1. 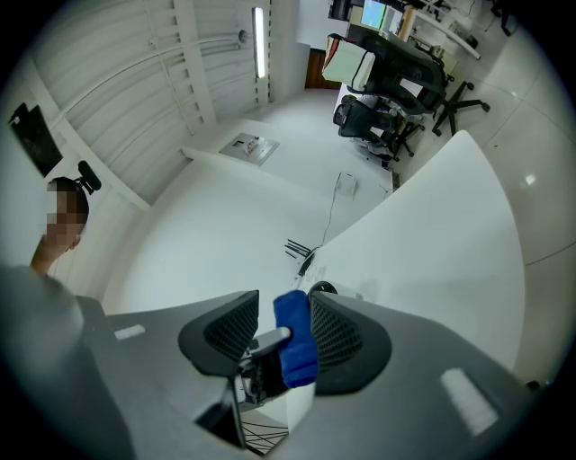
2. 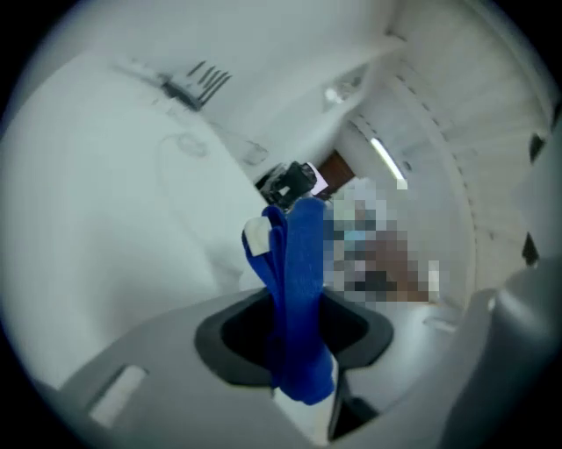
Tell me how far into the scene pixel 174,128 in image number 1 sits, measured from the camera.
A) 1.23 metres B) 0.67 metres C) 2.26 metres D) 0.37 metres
A
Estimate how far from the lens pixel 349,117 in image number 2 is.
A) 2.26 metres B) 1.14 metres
A
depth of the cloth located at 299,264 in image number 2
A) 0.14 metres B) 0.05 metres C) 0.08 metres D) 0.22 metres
C
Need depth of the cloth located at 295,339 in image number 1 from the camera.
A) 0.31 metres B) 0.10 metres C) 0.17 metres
C
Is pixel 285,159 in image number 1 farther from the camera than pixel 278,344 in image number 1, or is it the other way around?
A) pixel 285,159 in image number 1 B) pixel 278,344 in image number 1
A
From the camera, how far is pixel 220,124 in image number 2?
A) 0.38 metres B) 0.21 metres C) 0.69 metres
C
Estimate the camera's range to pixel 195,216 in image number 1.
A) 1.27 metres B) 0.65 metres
A
